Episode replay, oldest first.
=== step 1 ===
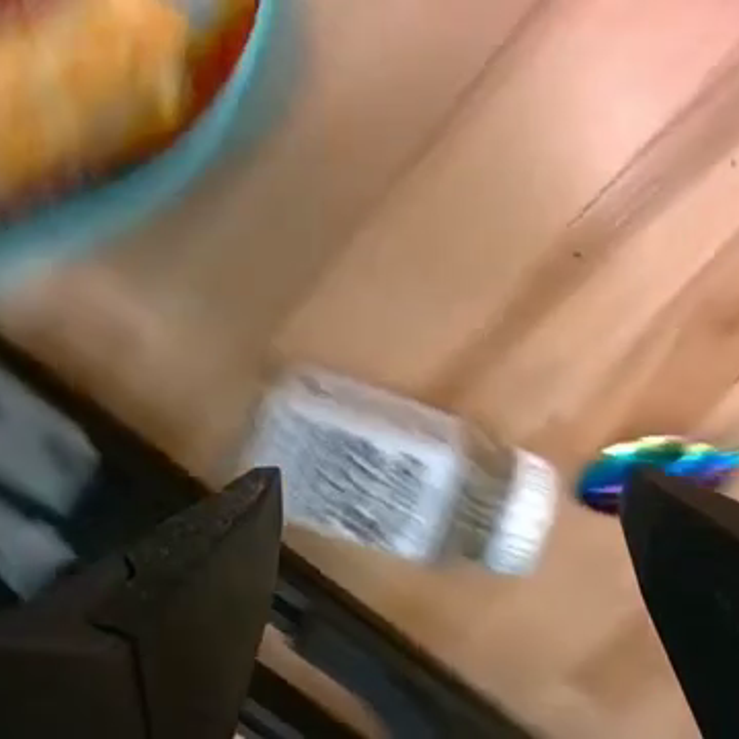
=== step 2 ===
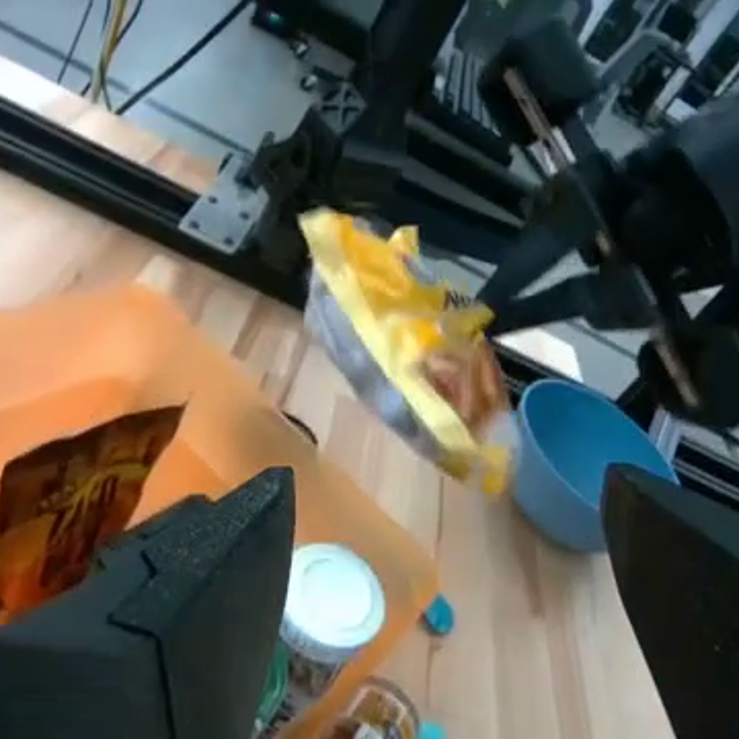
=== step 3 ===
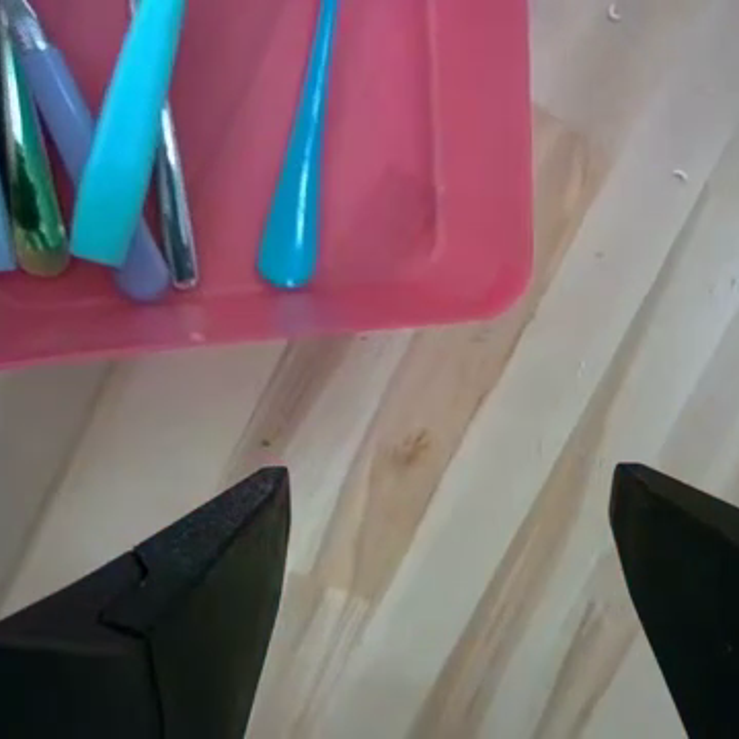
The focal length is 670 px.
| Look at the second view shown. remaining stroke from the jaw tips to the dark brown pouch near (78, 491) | 0.13 meters. |
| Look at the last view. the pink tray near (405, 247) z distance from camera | 0.26 meters. |
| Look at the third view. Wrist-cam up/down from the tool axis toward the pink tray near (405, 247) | Up. |
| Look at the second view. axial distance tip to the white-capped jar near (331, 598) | 0.11 meters. |
